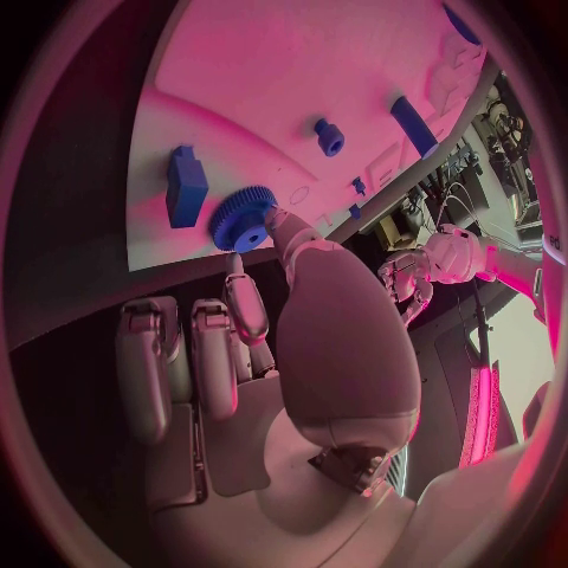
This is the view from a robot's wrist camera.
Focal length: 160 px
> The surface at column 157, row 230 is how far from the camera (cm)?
9.1 centimeters
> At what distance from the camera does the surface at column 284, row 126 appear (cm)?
6.5 centimeters
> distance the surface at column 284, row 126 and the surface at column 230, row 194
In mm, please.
56 millimeters
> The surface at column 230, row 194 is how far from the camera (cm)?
10.5 centimeters
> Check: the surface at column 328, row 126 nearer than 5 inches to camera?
yes
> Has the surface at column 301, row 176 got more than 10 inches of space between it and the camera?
no
